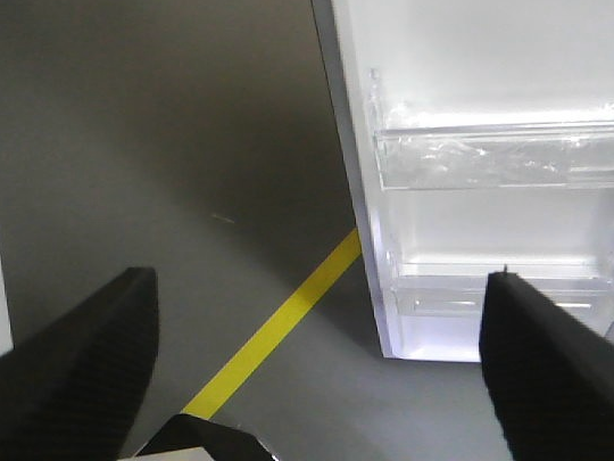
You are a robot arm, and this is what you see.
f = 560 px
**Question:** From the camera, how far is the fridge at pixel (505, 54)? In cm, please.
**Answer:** 46.5

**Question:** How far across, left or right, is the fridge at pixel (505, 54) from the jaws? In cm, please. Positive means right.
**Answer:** 15.3

